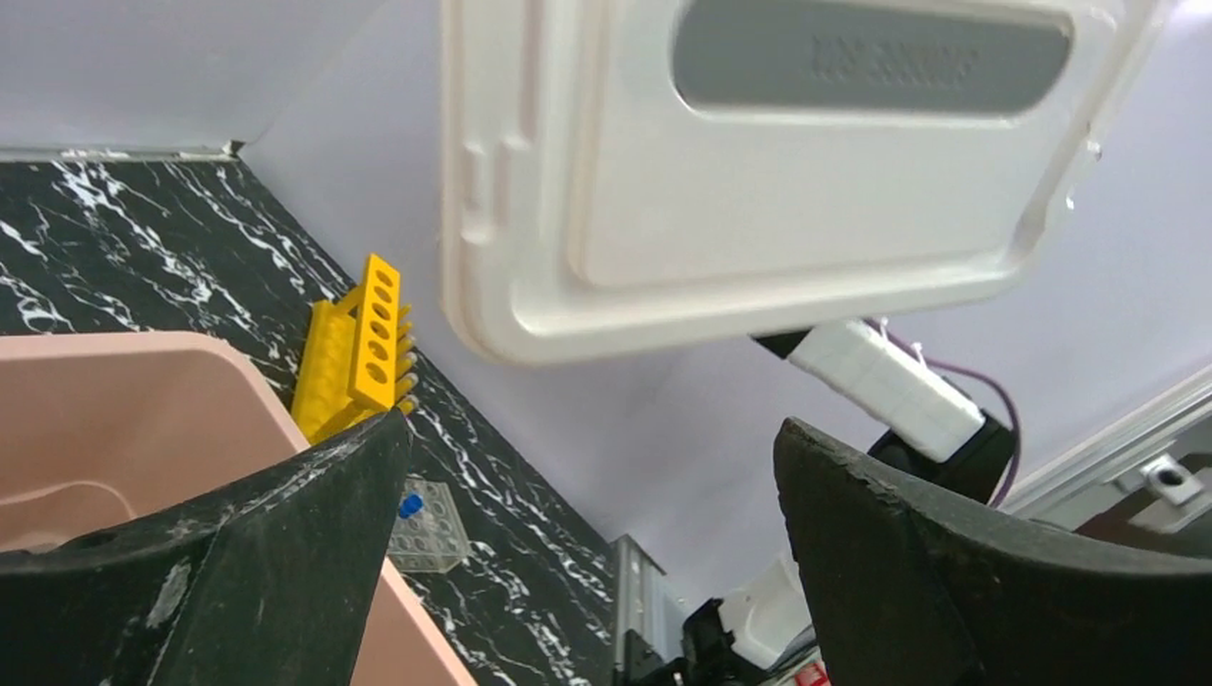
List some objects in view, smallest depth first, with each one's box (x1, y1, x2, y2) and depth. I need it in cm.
- white plastic case: [442, 0, 1172, 364]; 21.7 cm
- pink plastic bin: [0, 333, 475, 686]; 29.2 cm
- yellow tube rack: [292, 253, 417, 444]; 50.7 cm

